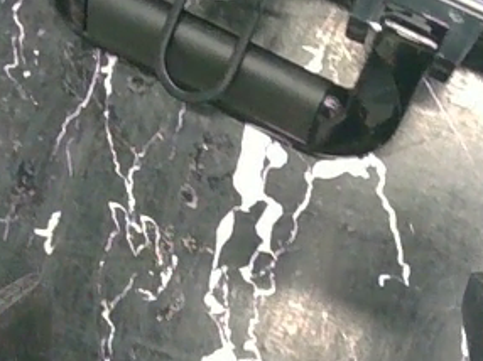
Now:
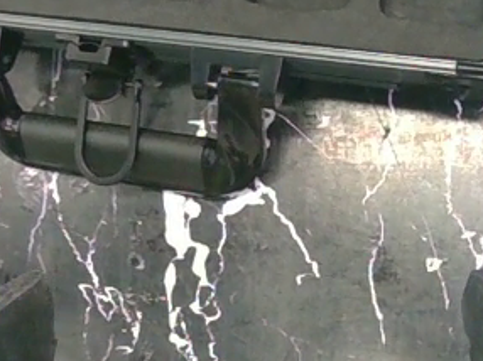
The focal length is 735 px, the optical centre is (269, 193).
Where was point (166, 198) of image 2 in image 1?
[247, 132]
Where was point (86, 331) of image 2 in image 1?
[105, 259]
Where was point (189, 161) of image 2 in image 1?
[302, 104]
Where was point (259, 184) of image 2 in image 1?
[369, 153]
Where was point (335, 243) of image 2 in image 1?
[438, 251]
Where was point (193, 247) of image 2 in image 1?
[264, 201]
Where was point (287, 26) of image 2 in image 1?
out of view
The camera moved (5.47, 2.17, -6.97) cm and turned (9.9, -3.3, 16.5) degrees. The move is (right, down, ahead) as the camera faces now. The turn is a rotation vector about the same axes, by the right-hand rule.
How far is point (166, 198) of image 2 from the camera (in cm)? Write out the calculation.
Match in image 1: (247, 132)
Lens distortion: small
Corrected for the turn = (247, 132) rotated by (-9.9, 3.3, -16.5) degrees = (291, 260)
Parallax in x = 291 − 166 = 125 px
Pixels from centre = 291 − 269 = 22 px
Depth = (focal length × move right − pixels from centre × move ahead) ÷ parallax = (735 × 5.47 − 22 × (-6.97)) ÷ 125 = (4020.45 − (-153.34)) ÷ 125 = 4173.79 ÷ 125 = 33.4 cm
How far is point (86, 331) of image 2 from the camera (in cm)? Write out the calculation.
Match in image 1: (105, 259)
Lens distortion: small
Corrected for the turn = (105, 259) rotated by (-9.9, 3.3, -16.5) degrees = (188, 427)
Parallax in x = 188 − 86 = 102 px
Pixels from centre = 188 − 269 = -81 px
Depth = (focal length × move right − pixels from centre × move ahead) ÷ parallax = (735 × 5.47 − (-81) × (-6.97)) ÷ 102 = (4020.45 − 564.57) ÷ 102 = 3455.88 ÷ 102 = 33.9 cm
